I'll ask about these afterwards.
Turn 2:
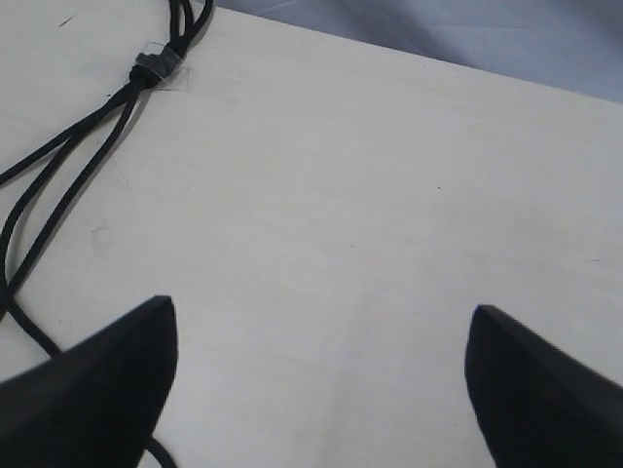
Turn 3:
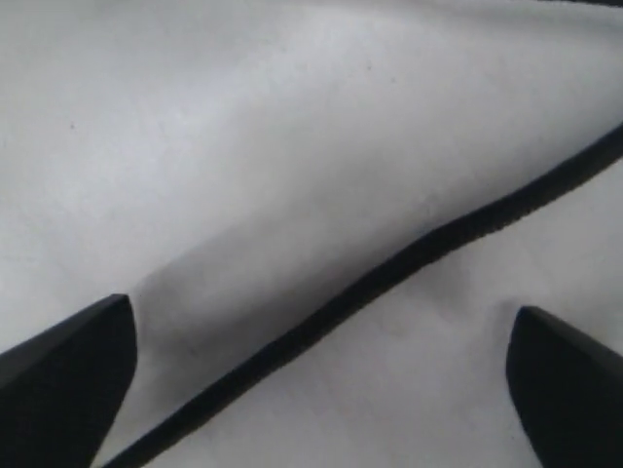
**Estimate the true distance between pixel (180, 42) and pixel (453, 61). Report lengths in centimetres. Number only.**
7.0

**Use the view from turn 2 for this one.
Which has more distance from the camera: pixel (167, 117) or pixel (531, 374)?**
pixel (167, 117)

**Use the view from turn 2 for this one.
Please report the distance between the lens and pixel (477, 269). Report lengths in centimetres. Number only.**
35.5

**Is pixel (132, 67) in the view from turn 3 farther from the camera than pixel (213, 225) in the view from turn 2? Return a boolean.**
False

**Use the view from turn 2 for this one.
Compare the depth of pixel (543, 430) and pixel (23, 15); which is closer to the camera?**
pixel (543, 430)

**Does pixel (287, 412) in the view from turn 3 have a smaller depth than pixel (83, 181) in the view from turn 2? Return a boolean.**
True

